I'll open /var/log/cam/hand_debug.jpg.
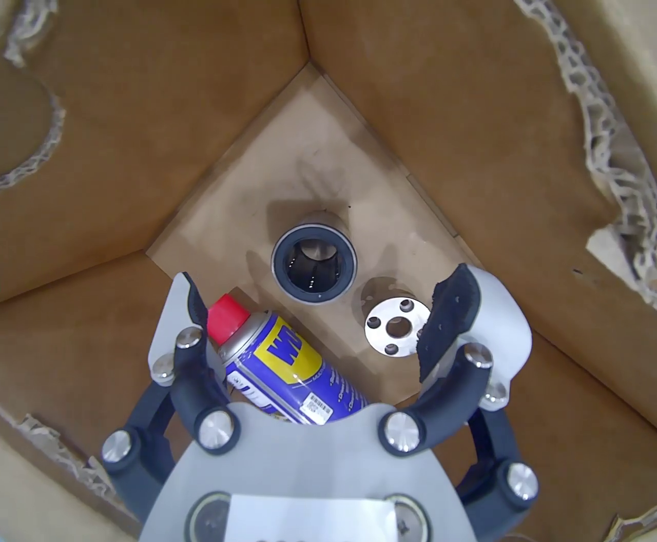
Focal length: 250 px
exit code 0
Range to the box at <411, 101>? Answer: ~4.1 inches
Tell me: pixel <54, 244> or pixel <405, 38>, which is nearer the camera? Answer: pixel <405, 38>
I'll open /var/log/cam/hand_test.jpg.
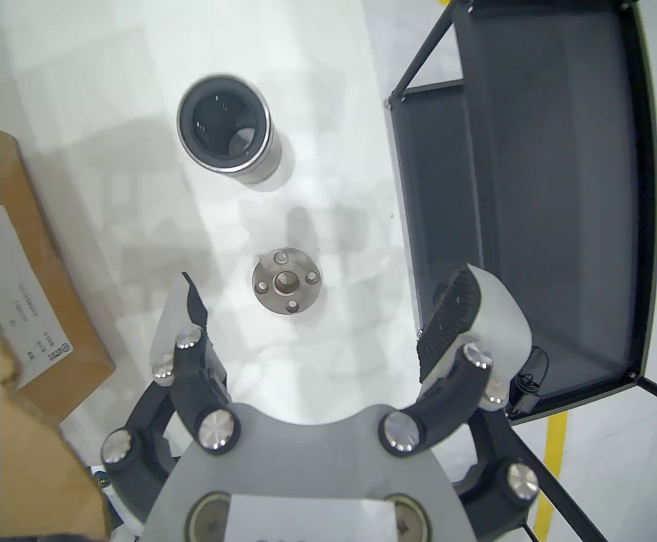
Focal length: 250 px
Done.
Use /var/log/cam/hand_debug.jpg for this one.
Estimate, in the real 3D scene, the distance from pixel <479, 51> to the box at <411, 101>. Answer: ~2.1 inches
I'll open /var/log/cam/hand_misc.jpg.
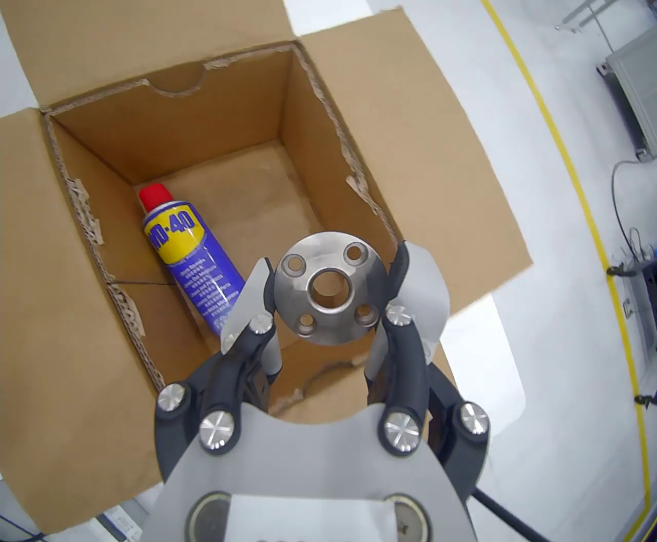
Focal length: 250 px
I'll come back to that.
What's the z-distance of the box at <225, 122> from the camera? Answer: ~11.5 inches
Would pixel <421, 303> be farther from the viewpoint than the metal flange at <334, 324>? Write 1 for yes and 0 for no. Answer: 0
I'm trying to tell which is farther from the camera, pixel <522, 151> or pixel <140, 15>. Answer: pixel <522, 151>
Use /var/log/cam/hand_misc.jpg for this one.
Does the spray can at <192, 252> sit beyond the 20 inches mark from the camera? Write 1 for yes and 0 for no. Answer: 0
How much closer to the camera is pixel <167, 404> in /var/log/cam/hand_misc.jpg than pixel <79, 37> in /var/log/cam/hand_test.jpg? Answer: 3.8 inches
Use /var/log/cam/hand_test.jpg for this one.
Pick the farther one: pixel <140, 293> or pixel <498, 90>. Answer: pixel <498, 90>
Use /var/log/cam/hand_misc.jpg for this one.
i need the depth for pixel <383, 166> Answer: ~8.8 inches
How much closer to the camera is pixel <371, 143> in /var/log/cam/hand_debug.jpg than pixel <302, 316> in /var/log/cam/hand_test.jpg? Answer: 1.9 inches
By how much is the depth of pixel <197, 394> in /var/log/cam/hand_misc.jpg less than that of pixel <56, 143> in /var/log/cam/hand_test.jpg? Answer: 4.3 inches
